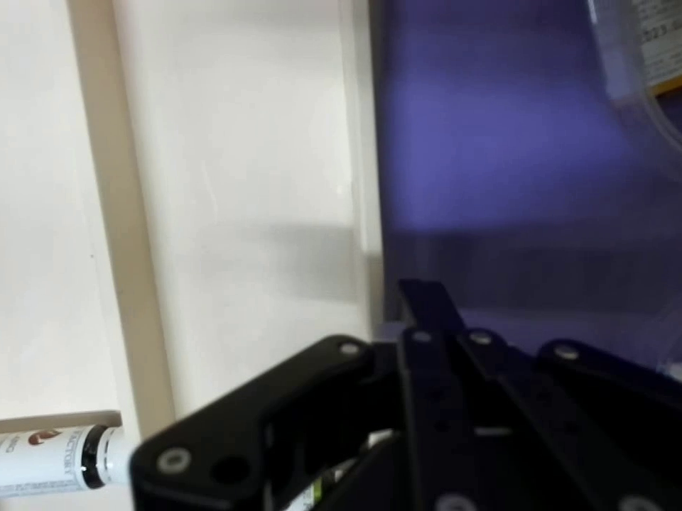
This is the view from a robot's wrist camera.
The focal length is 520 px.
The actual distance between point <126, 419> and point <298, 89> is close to 5 inches.
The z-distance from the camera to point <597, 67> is 7 inches.
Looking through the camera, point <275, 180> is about 7 inches away.
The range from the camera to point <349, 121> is 7 inches.
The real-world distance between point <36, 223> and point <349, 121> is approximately 5 inches.
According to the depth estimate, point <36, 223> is 7 inches from the camera.
